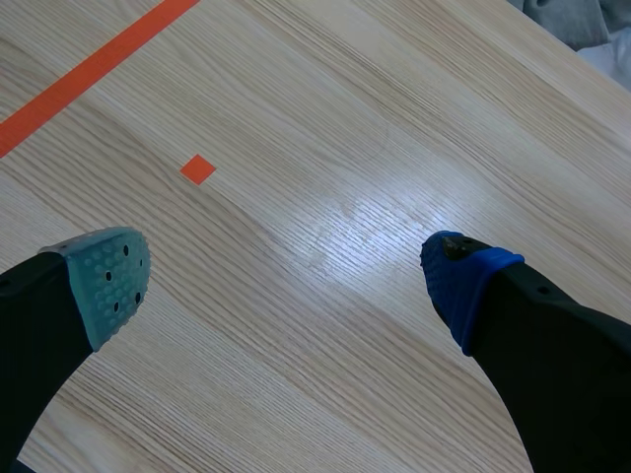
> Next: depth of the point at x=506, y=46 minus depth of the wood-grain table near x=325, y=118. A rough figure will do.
approximately 3 inches
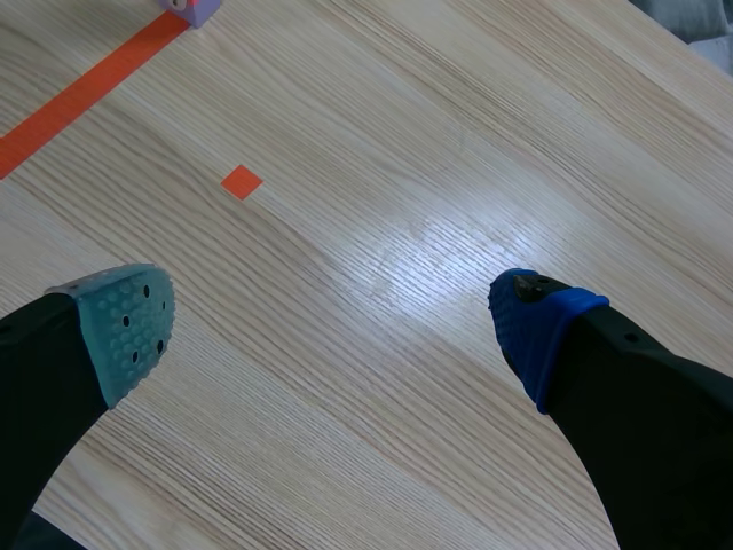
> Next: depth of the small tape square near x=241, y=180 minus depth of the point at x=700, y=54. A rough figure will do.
approximately -6 inches
